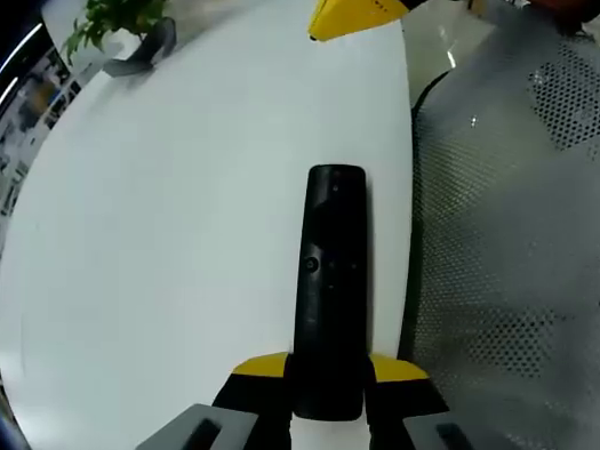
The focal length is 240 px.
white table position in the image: (183,226)
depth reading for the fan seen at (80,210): Fan not visible
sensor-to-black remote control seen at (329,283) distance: 11.3 cm
